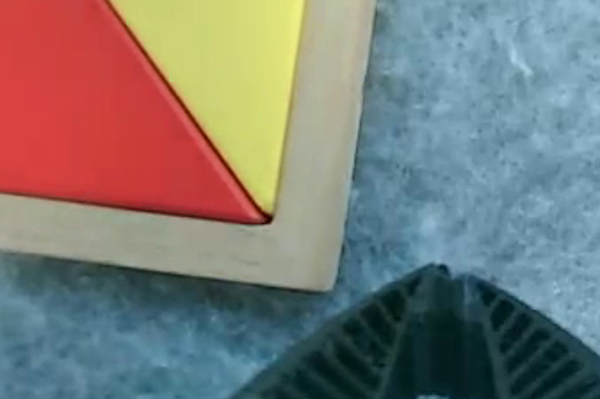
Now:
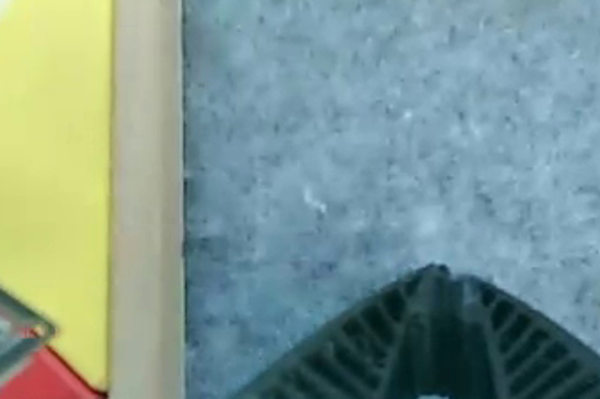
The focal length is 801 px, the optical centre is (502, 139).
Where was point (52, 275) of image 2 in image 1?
[232, 79]
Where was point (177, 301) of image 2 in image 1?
[352, 136]
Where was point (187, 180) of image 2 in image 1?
[379, 12]
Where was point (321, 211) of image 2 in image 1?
[523, 74]
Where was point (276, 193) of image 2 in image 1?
[471, 45]
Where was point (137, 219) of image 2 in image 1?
[329, 41]
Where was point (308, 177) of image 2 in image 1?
[510, 36]
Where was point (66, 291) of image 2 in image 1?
[245, 99]
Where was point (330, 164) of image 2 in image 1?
[534, 29]
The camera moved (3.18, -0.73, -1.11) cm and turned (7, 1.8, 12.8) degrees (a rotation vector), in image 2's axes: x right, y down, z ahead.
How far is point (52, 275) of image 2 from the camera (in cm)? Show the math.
Same point in image 1: (232, 79)
Lens distortion: small
With the camera's turn undone = (232, 79) rotated by (-7, -1.8, -12.8) degrees = (207, 241)
Shift in x = 207 - 52 = 155 px
Pixels from centre = 207 - 502 = -295 px
Depth = (focal length * move right - pixels from centre * move ahead) / shift = (801 * 3.18 - (-295) * (-1.11)) / 155 = (2547.18 - 327.45) / 155 = 2219.73 / 155 = 14.3 cm
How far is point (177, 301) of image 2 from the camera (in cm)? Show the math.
Same point in image 1: (352, 136)
Lens distortion: small
With the camera's turn undone = (352, 136) rotated by (-7, -1.8, -12.8) degrees = (339, 271)
Shift in x = 339 - 177 = 162 px
Pixels from centre = 339 - 502 = -163 px
Depth = (focal length * move right - pixels from centre * move ahead) / shift = (801 * 3.18 - (-163) * (-1.11)) / 162 = (2547.18 - 180.93) / 162 = 2366.25 / 162 = 14.6 cm
